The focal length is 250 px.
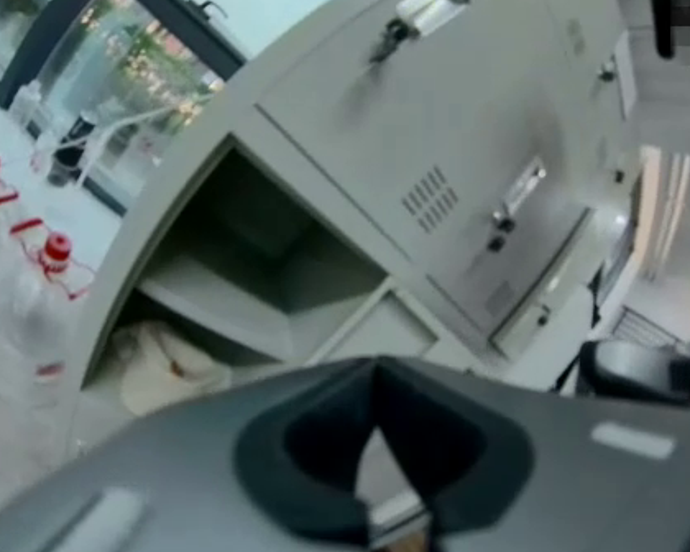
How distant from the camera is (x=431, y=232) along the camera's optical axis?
0.301 metres

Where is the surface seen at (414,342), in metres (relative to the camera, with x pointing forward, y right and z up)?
(0.292, 0.082, -0.082)

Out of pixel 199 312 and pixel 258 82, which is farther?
pixel 199 312

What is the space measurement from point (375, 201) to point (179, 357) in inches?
17.88

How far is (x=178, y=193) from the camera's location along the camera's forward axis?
19.4 cm

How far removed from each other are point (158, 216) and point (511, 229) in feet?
1.406

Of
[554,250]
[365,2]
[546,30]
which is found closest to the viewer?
[365,2]

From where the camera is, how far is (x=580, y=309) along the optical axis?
60.0 cm

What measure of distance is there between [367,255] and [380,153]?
11.9 centimetres

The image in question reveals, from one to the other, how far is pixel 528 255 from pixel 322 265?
1.335 ft

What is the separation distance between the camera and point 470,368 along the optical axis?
248 millimetres

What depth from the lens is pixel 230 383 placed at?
51.4cm

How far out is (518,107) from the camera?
245 mm

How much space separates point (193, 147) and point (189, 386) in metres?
0.398

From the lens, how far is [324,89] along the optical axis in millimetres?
184

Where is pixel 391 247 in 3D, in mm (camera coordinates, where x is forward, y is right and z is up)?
(292, 56, 34)

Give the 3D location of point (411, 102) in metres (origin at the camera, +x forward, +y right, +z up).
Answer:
(0.210, 0.066, 0.177)

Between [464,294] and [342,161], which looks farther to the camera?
[464,294]

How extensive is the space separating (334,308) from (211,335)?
368mm

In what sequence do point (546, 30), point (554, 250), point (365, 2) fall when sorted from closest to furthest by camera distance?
point (365, 2)
point (546, 30)
point (554, 250)

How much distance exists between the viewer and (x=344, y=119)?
20.3 centimetres

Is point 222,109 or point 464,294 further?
point 464,294

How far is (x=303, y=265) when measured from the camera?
552 mm
